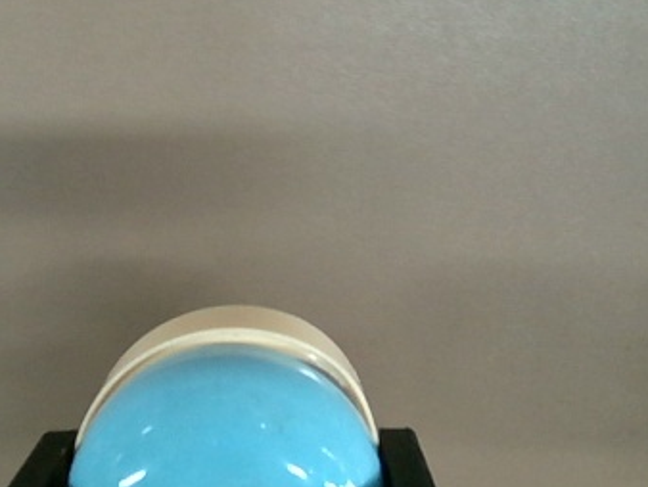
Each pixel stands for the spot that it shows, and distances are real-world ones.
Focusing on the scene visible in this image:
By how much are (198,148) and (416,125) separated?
72 millimetres

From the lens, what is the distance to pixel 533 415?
26.6 cm

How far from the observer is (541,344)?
26.0 centimetres

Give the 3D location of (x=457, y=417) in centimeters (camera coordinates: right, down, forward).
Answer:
(4.6, 6.0, 26.5)

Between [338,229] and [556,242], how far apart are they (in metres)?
0.073

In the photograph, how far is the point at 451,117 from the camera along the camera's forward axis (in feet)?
0.794

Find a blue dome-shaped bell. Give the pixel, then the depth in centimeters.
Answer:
(227, 466), 12.0 centimeters

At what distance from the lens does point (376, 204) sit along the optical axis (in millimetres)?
247

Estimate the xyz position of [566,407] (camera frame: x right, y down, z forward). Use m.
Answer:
(0.083, 0.056, 0.266)

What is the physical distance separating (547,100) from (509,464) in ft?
0.416

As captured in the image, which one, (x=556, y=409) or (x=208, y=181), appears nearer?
(x=208, y=181)

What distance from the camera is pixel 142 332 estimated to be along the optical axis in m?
0.254

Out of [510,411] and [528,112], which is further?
[510,411]

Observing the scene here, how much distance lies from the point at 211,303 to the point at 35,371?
0.220ft

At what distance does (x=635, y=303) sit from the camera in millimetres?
259

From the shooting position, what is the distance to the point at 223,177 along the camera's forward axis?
244mm

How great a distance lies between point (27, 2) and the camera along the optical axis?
0.753ft
